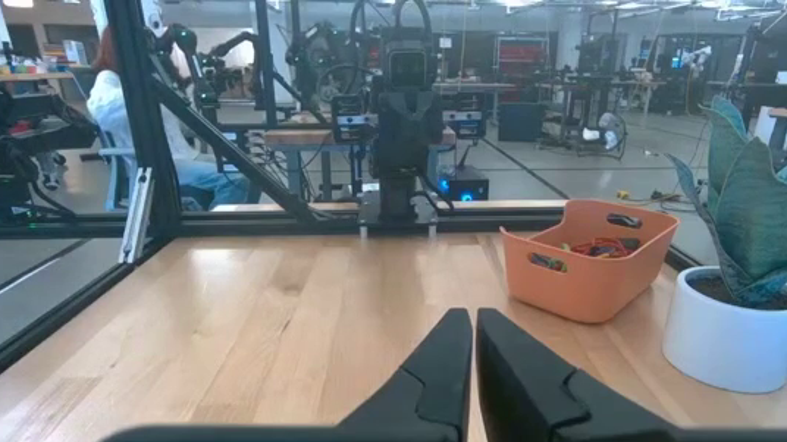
depth from camera for the white plant pot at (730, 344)
I need it in cm. Roughly is fine.
Close to 37 centimeters.

what correction lines the end effector up with the white plant pot? horizontal and vertical
I need it in cm. Roughly is fine.
23 centimeters right and 13 centimeters down, then it's aligned.

Tell me the along-axis distance from the gripper's tips to the shallow orange plastic bin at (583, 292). I need it in cm. Roughly is fine.
Around 34 centimeters to go.

Compute the lateral displacement of the shallow orange plastic bin from the center of the fingertips. I need it in cm. Roughly is fine.
My estimate is 15 centimeters right.

